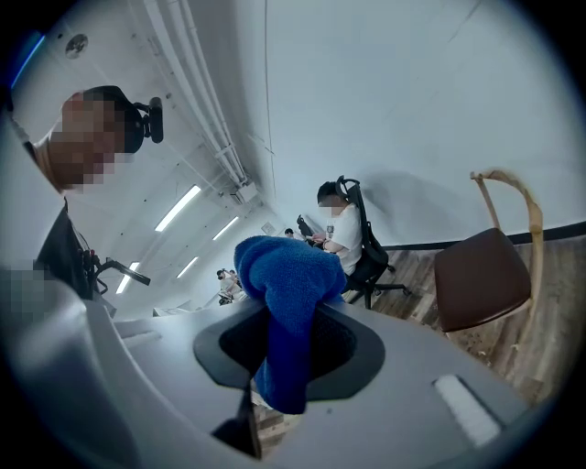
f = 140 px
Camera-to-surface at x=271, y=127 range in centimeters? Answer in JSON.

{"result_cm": 149}

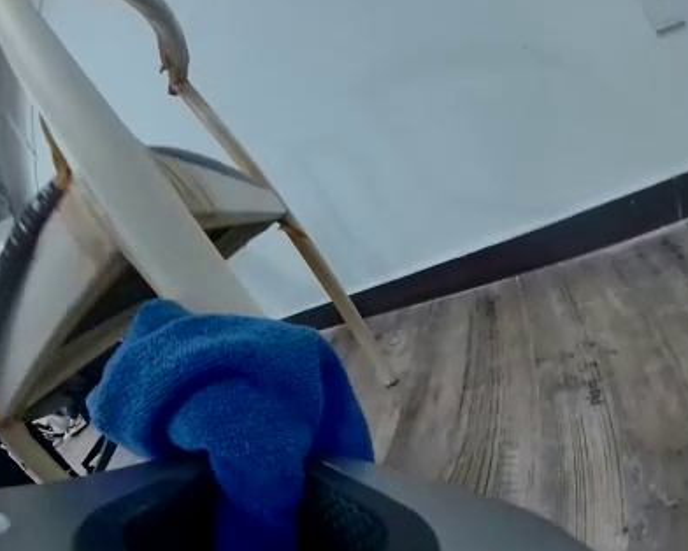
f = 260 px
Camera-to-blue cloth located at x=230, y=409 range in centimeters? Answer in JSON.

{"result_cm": 7}

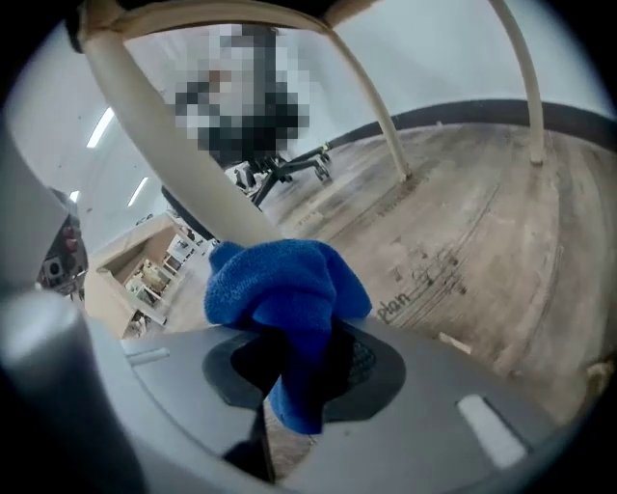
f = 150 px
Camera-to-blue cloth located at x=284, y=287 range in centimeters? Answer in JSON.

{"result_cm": 9}

